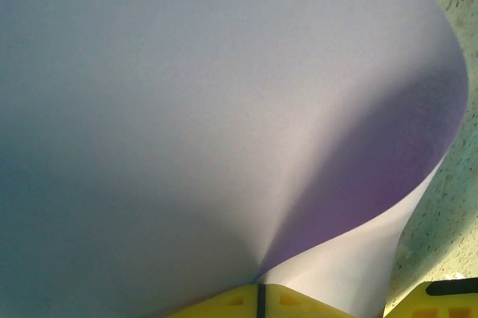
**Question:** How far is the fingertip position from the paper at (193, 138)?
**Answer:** 0.054 m

